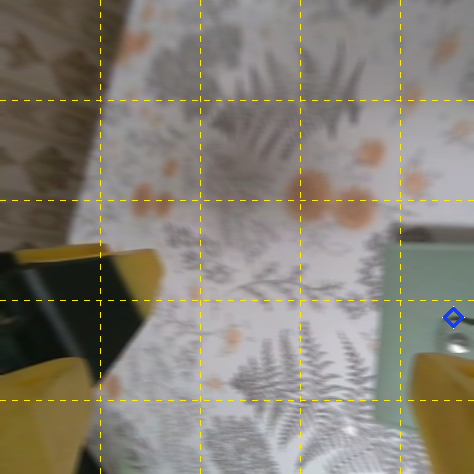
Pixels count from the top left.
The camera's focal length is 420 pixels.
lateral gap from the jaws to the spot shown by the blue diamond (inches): 4.3 right
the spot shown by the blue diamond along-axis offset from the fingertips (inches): 4.2
